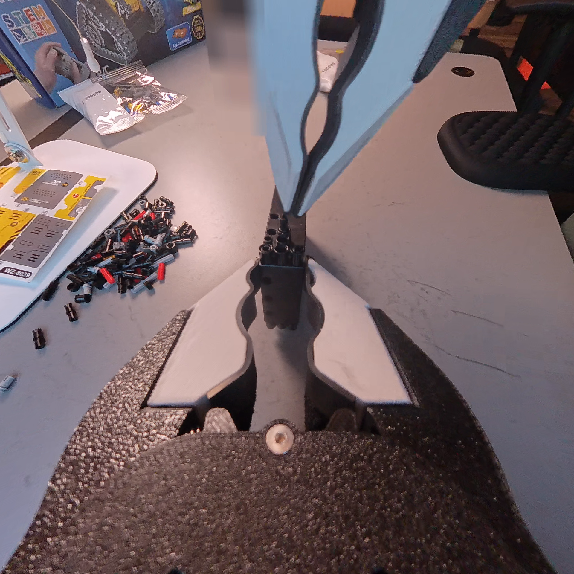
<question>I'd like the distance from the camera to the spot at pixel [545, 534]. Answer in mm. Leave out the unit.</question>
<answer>129</answer>
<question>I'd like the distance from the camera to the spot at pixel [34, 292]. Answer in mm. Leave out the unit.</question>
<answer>197</answer>
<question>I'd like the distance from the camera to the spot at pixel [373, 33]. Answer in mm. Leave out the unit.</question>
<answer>75</answer>
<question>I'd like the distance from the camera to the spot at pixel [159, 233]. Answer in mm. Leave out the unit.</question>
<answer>226</answer>
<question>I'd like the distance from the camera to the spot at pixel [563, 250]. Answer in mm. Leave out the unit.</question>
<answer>222</answer>
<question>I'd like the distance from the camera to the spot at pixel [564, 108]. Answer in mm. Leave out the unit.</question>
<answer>782</answer>
